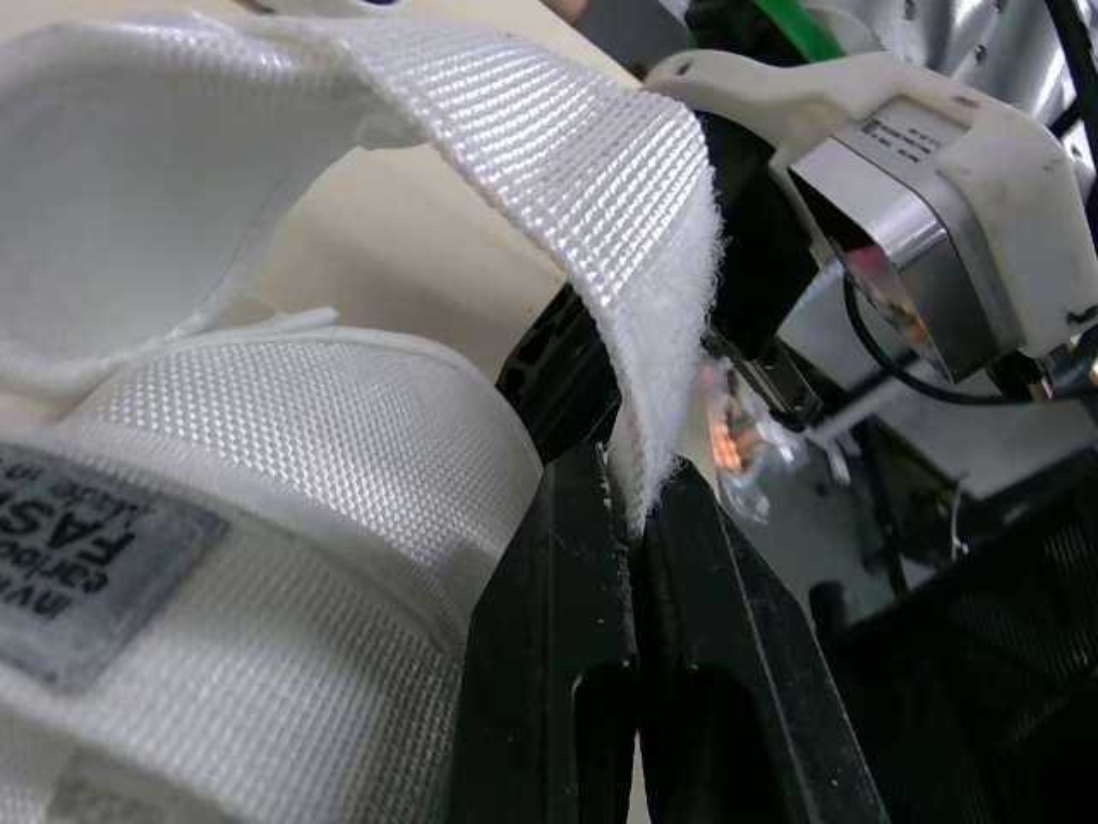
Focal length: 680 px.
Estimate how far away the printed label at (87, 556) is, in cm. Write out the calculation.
Physical size ≈ 2.1 cm
Edge pixels: (45, 679), (114, 480)
Apparent size = √((114 - 45)² + (679 - 480)²) = 211 px
Depth = focal length × physical size / apparent size = 680 × 2.1 / 211 = 6.8 cm
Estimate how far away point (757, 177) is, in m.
0.141
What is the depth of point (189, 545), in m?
0.071
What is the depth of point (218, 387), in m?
0.090
